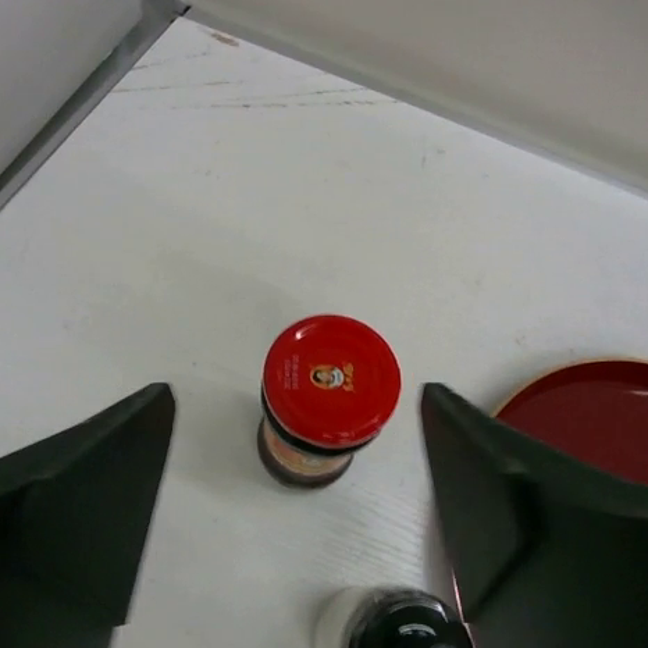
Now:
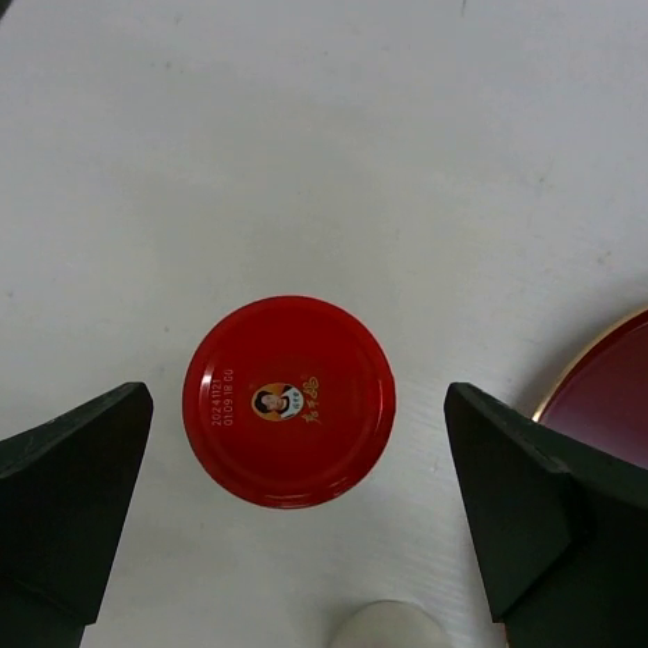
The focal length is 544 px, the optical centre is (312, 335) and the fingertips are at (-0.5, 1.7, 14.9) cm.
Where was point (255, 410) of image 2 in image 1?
[312, 381]
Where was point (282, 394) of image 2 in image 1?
[330, 372]
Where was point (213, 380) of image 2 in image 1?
[286, 360]
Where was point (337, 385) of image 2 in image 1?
[365, 370]
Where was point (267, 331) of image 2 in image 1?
[321, 334]
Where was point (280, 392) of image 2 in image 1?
[328, 371]
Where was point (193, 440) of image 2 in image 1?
[271, 397]
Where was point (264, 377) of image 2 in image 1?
[319, 361]
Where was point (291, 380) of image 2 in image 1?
[336, 364]
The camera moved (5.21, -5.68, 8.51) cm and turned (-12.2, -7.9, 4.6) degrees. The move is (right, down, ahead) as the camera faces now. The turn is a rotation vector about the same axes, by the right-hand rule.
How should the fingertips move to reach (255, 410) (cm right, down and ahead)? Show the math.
Same point in image 1: (312, 381)
Lens distortion: small
With the camera's turn undone = (312, 381) rotated by (12.2, 7.9, -4.6) degrees = (387, 261)
Disparity in y = 261 - 410 = -149 px
Pixels from centre = 261 - 335 = -74 px
Depth = (focal length * move down - pixels from centre * move ahead) / disparity = (544 * (-5.68) - (-74) * 8.51) / (-149) = (-3089.92 - (-629.74)) / (-149) = -2460.18 / (-149) = 16.5 cm
Right of the camera = (x - centre x) * depth / focal length = (255 - 312) * 16.5 / 544 = -1.7 cm
Down from the camera = (y - centre y) * depth / focal length = (410 - 335) * 16.5 / 544 = 2.3 cm
Offset = (right, down, depth) - fingertips = (-1.7, 2.3, 16.5) - (-0.5, 1.7, 14.9) = (-1.2, 0.6, 1.6) cm
Between the fingers? maybe
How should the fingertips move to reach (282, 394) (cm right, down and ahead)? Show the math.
Same point in image 1: (330, 372)
Lens distortion: small
With the camera's turn undone = (330, 372) rotated by (12.2, 7.9, -4.6) degrees = (405, 250)
Disparity in y = 250 - 394 = -144 px
Pixels from centre = 250 - 335 = -85 px
Depth = (focal length * move down - pixels from centre * move ahead) / disparity = (544 * (-5.68) - (-85) * 8.51) / (-144) = (-3089.92 - (-723.35)) / (-144) = -2366.57 / (-144) = 16.4 cm
Right of the camera = (x - centre x) * depth / focal length = (282 - 312) * 16.4 / 544 = -0.9 cm
Down from the camera = (y - centre y) * depth / focal length = (394 - 335) * 16.4 / 544 = 1.8 cm
Offset = (right, down, depth) - fingertips = (-0.9, 1.8, 16.4) - (-0.5, 1.7, 14.9) = (-0.4, 0.1, 1.5) cm
Between the fingers? maybe
